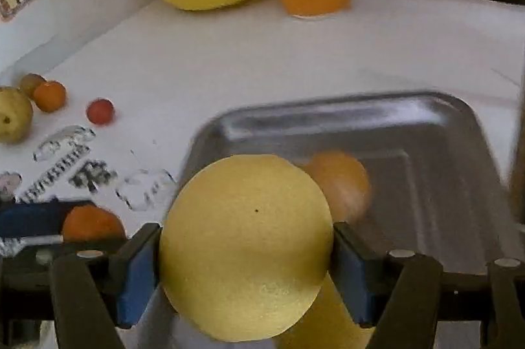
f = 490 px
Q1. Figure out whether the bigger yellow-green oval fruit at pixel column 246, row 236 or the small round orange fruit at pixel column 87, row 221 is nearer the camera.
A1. the bigger yellow-green oval fruit

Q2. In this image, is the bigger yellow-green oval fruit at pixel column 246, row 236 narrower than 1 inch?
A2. no

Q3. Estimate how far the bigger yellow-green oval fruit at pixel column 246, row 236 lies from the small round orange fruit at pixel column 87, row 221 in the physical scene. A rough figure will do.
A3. ~5 inches

